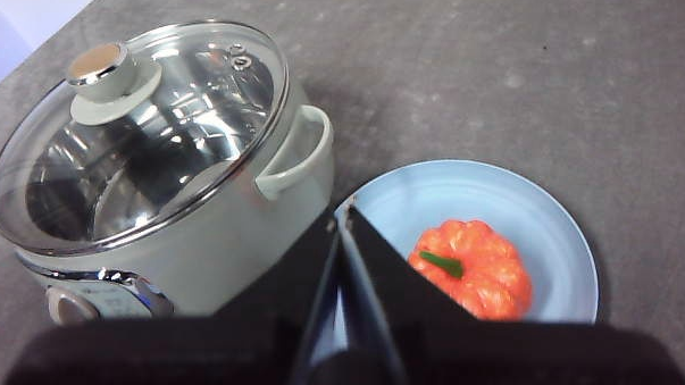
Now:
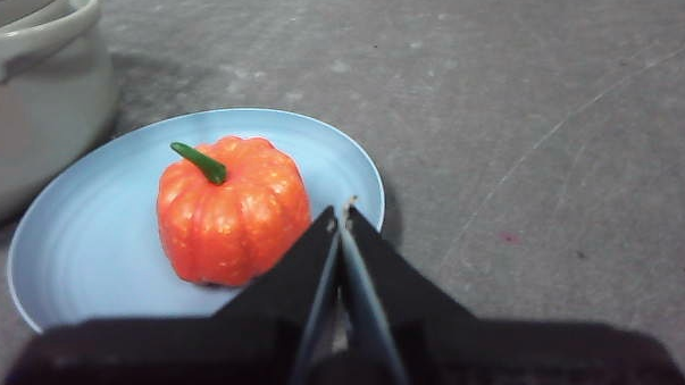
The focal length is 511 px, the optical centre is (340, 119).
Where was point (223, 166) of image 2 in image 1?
[458, 262]
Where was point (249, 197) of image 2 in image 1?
[487, 294]
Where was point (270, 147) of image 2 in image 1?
[490, 232]
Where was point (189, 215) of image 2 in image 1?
hidden
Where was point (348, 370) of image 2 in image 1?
on the gripper
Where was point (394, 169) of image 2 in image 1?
[592, 213]
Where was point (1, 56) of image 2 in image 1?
[277, 188]
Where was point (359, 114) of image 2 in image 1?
[544, 143]
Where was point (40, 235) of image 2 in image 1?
hidden
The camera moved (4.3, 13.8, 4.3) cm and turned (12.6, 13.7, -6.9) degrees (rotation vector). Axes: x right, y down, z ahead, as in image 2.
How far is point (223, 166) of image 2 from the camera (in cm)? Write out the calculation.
Match in image 1: (458, 262)
Lens distortion: small
Corrected for the turn = (458, 262) rotated by (-12.6, -13.7, 6.9) degrees = (312, 396)
Parallax in y = 396 - 166 = 230 px
Pixels from centre = 396 - 119 = 277 px
Depth = (focal length * move down - pixels from centre * move ahead) / parallax = (511 * 13.8 - 277 * 4.3) / 230 = (7051.8 - 1191.1) / 230 = 5860.7 / 230 = 25.5 cm
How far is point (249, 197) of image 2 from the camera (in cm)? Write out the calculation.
Match in image 1: (487, 294)
Lens distortion: small
Corrected for the turn = (487, 294) rotated by (-12.6, -13.7, 6.9) degrees = (339, 434)
Parallax in y = 434 - 197 = 237 px
Pixels from centre = 434 - 119 = 315 px
Depth = (focal length * move down - pixels from centre * move ahead) / parallax = (511 * 13.8 - 315 * 4.3) / 237 = (7051.8 - 1354.5) / 237 = 5697.3 / 237 = 24.0 cm
